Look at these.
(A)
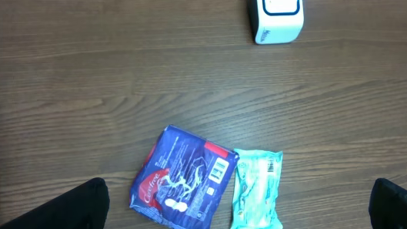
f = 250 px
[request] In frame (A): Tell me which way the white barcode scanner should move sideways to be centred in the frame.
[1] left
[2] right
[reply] 1
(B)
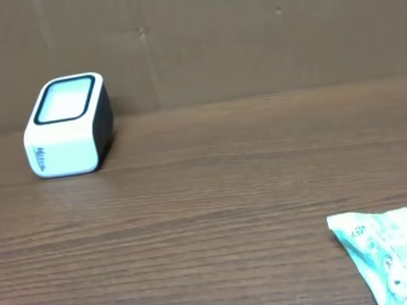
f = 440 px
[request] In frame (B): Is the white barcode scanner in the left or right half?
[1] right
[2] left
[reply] 2
